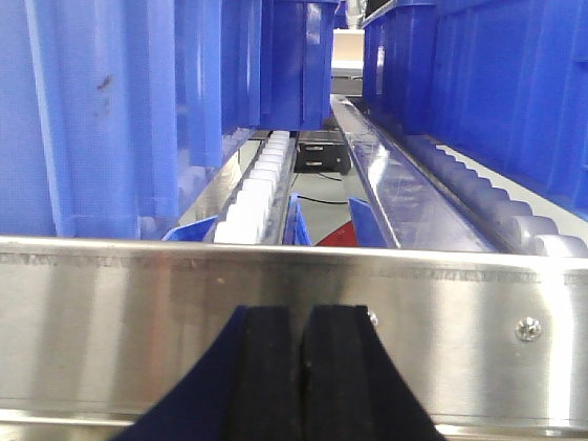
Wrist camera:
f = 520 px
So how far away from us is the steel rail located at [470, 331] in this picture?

Approx. 20.2 cm

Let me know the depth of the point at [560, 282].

Approx. 20.1 cm

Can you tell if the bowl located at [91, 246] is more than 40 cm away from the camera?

Not in this picture

